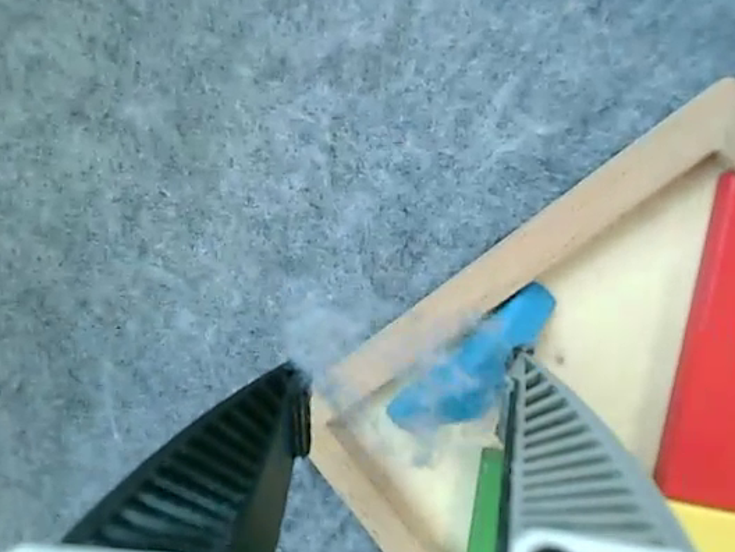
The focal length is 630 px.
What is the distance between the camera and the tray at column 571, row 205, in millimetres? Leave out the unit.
130
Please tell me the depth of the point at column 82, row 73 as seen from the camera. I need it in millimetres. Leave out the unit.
156
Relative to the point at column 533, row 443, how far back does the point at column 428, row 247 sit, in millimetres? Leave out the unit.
48
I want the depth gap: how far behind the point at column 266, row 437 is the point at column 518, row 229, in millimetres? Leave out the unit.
31
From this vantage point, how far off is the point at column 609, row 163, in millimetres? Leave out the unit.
128
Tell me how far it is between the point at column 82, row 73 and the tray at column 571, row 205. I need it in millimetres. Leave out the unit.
122
